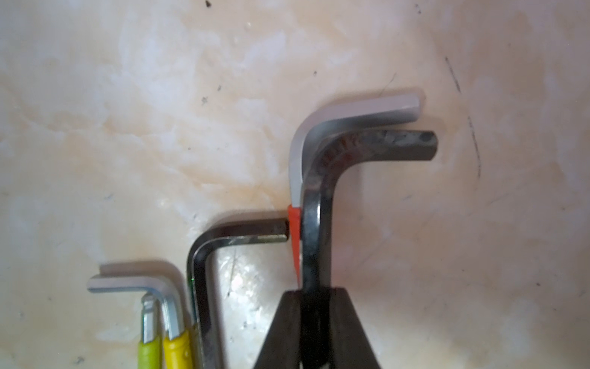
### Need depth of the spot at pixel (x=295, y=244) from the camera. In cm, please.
10.1cm

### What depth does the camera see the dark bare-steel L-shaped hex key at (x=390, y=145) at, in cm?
8.4cm

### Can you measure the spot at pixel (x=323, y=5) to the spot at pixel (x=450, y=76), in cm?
5.7cm

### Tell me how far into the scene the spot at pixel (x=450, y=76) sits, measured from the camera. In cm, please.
9.6cm

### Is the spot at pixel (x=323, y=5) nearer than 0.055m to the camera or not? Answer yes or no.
no

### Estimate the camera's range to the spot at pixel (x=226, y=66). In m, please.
0.101m

